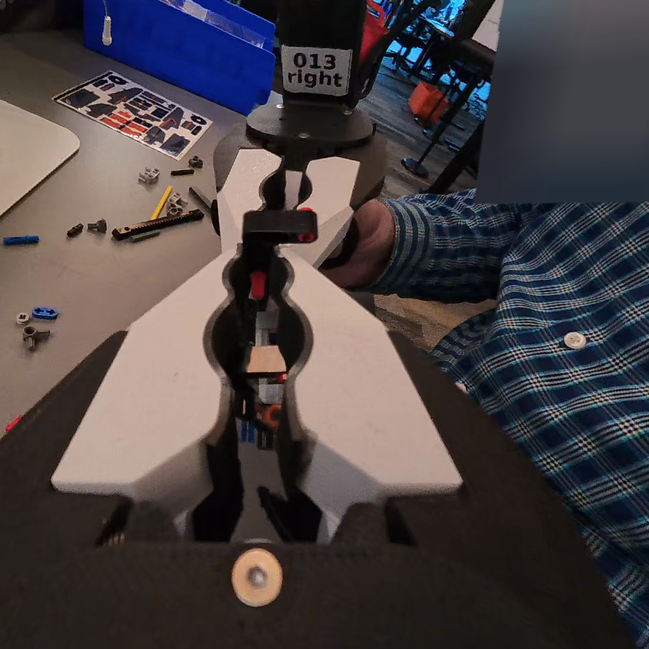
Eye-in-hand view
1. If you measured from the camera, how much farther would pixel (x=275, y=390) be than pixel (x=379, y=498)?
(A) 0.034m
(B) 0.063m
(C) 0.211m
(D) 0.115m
B
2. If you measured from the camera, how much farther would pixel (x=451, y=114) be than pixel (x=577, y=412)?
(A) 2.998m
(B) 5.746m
A
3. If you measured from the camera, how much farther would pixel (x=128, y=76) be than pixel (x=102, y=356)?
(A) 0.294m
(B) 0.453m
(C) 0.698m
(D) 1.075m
B
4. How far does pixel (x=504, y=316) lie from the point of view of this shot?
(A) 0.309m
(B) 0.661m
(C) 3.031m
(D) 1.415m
A
